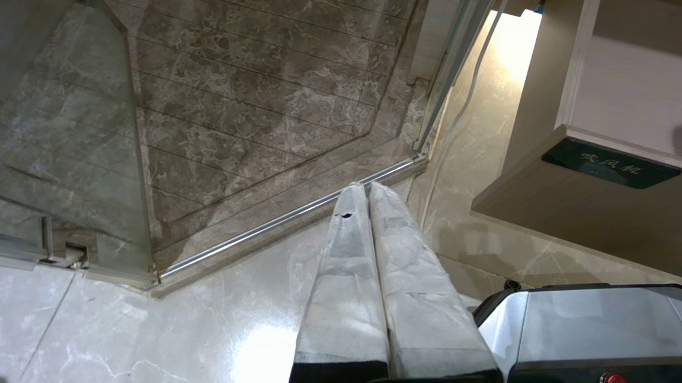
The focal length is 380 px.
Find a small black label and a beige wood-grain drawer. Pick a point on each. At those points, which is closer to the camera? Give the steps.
Small black label: at (611, 170), depth ≈ 31.6 cm
Beige wood-grain drawer: at (599, 215), depth ≈ 40.3 cm
Comparison: 31.6 < 40.3
Closer to the camera: small black label
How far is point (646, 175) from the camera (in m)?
0.306
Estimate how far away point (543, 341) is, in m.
0.448
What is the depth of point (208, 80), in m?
0.784
